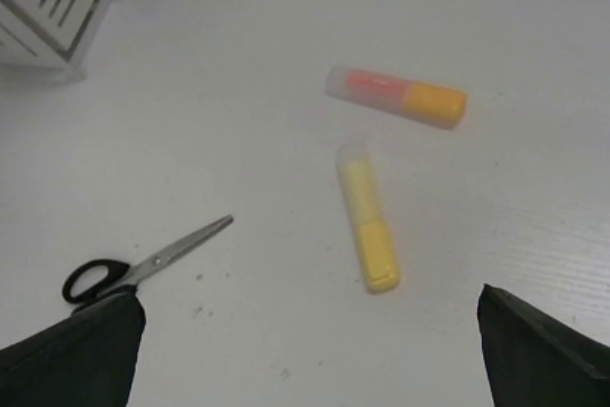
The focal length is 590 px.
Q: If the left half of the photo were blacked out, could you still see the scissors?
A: no
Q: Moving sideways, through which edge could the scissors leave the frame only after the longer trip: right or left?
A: right
